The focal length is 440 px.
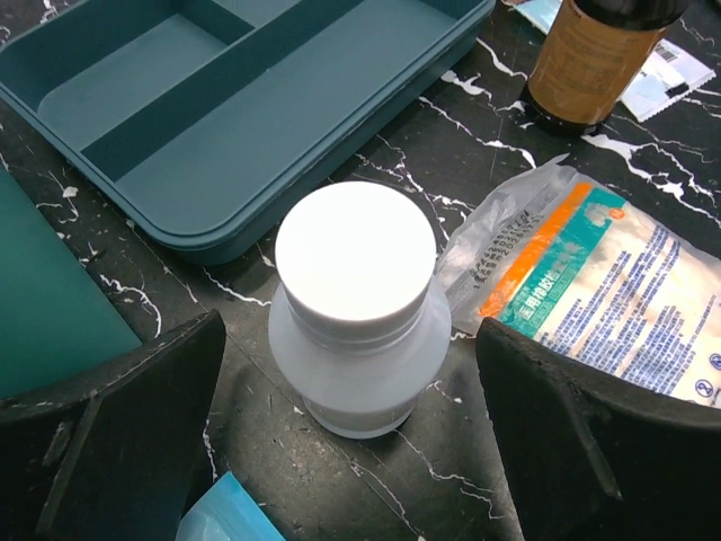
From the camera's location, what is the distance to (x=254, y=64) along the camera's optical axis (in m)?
0.227

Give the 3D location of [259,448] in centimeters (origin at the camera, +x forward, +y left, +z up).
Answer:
(15.5, 3.3, -6.1)

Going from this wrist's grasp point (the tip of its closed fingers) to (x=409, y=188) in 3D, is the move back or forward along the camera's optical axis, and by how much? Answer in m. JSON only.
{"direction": "forward", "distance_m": 0.055}

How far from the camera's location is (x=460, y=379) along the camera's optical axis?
0.166m

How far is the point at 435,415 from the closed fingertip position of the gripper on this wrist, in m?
0.047

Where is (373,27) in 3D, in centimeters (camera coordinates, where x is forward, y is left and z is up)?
(25.2, -1.2, 14.1)

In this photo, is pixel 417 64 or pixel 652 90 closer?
pixel 417 64

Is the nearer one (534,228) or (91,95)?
(534,228)

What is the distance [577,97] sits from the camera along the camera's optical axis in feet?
0.655

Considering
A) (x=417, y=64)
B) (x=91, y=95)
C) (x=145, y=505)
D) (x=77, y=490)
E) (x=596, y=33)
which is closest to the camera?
(x=77, y=490)

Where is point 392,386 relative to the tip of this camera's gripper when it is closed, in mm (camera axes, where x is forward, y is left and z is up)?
(-52, -11, -6)

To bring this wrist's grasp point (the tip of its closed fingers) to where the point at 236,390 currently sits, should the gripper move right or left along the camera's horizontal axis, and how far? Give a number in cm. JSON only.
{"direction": "left", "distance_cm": 4.1}

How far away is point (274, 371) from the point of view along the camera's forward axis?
16.7cm

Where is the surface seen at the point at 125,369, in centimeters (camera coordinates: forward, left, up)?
(9.8, 5.0, -2.1)

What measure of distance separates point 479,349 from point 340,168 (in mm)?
110

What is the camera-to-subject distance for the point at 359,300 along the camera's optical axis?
0.073 meters

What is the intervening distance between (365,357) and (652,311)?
0.403ft

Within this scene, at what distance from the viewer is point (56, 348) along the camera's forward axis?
0.342 ft

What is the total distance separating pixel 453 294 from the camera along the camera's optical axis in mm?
171

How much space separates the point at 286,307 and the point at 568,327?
0.106m

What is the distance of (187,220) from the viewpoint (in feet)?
0.636

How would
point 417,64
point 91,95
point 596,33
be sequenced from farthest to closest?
point 91,95 > point 417,64 > point 596,33

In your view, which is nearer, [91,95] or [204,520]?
[204,520]

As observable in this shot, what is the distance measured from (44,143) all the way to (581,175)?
0.254m

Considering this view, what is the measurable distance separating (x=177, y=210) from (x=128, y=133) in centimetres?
4.0

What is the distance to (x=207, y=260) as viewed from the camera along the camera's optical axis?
179 mm

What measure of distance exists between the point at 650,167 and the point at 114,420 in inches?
9.52
